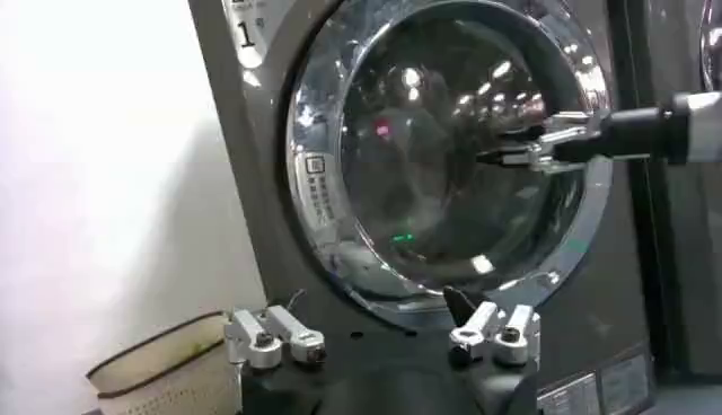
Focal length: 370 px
Please report the distance between the lens and pixel [149, 180].
Answer:
about 1.23 meters
Who's farther from the camera here, pixel [160, 299] or pixel [481, 213]?
Answer:
pixel [160, 299]
What is the direct line distance between pixel [53, 363] and pixel [481, 213]?
Answer:
about 1.35 meters
Check whether pixel [306, 35] lies at a greater depth than pixel [53, 363].
Answer:
nope
Depth of pixel [144, 325] from the viewer?
Answer:
about 1.23 meters
How much is the distance from pixel [179, 245] to pixel [144, 325]?
Answer:
about 0.28 meters
Compute the depth of pixel [179, 245] in camera coordinates.
Answer:
about 1.26 meters
